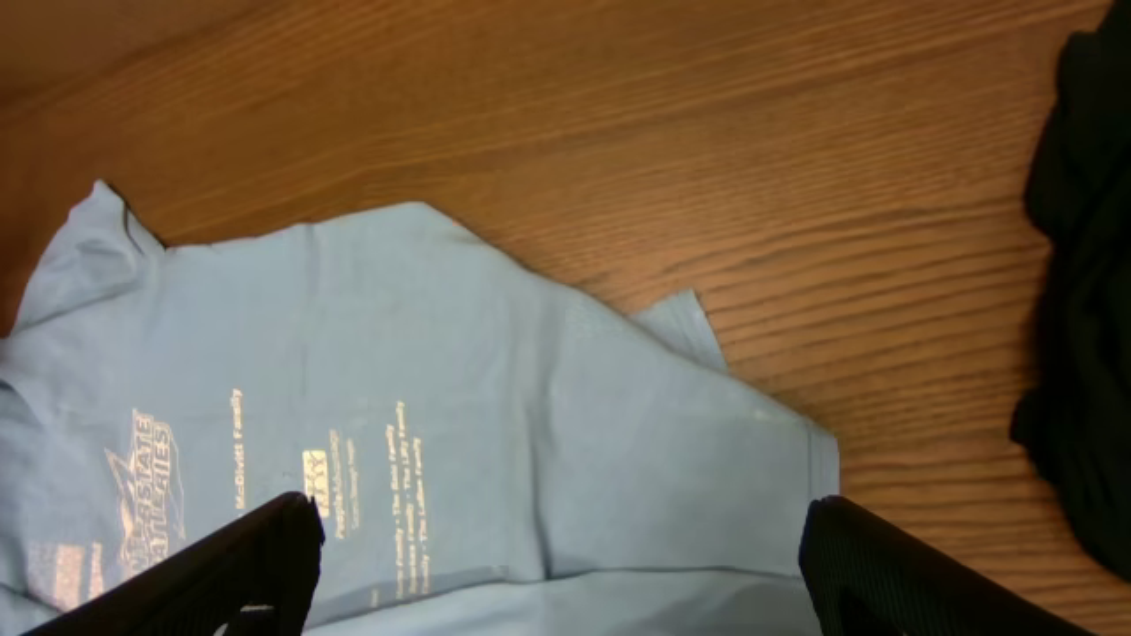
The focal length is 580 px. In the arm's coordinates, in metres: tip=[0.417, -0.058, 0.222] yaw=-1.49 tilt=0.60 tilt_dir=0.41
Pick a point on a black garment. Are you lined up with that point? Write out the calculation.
Black garment: at (1078, 354)
Where the gripper would land, going straight down: (650, 433)
Offset right in the picture ~ 0.179 m
Offset up in the picture ~ 0.040 m
Picture right, in the arm's axes = (cos(yaw), sin(yaw)) = (cos(-1.49), sin(-1.49)) = (0.081, -0.997)
Picture up, in the arm's axes = (-sin(yaw), cos(yaw)) = (0.997, 0.081)
Move = offset right * picture right + offset up * picture up = 0.179 * (0.081, -0.997) + 0.040 * (0.997, 0.081) = (0.054, -0.175) m
Target = tip + move = (0.417, -0.058) + (0.054, -0.175) = (0.471, -0.233) m
Distance to move = sqrt(0.054**2 + (-0.175)**2) = 0.183 m
Lined up (within 0.02 m)? 0.183 >= 0.02, so no
